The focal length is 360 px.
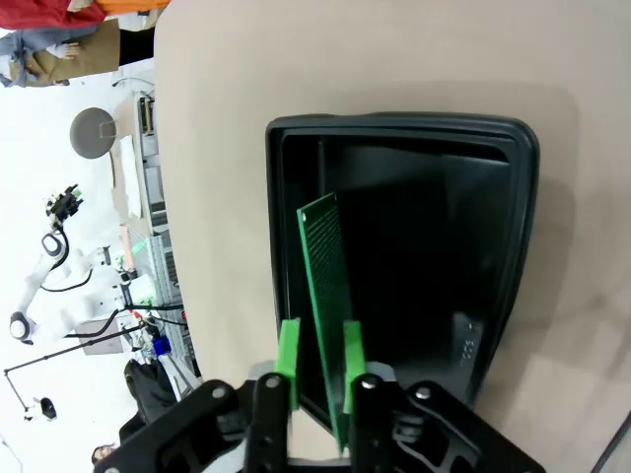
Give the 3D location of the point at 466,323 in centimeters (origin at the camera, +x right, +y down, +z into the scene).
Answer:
(6.9, 3.5, 14.8)

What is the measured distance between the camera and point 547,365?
12.0 cm

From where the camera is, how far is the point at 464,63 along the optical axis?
0.119m

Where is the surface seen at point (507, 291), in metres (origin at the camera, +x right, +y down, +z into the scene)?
(0.063, 0.014, 0.102)

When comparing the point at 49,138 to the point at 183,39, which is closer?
the point at 183,39

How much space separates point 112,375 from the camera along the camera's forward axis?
239.8 cm

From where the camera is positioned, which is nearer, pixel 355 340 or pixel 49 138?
pixel 355 340

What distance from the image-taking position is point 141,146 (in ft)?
3.823

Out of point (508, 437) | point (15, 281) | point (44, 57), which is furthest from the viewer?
point (15, 281)

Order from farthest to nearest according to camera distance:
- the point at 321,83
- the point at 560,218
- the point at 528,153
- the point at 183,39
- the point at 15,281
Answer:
the point at 15,281, the point at 183,39, the point at 321,83, the point at 560,218, the point at 528,153

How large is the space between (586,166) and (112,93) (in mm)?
3116

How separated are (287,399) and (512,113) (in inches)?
4.99

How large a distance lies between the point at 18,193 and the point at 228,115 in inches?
110.84

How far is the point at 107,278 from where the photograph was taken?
2.024 metres

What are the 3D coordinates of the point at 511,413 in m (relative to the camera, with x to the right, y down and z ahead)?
(0.095, 0.080, 0.138)

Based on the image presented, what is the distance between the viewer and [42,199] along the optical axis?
2132 mm

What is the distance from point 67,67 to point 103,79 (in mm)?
898

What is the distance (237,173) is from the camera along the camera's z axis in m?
0.288

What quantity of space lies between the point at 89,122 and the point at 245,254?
154.4 centimetres

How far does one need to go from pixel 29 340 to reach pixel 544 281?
1.689 m

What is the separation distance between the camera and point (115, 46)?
5.238 feet

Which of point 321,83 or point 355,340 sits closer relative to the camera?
point 355,340

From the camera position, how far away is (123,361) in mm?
2454
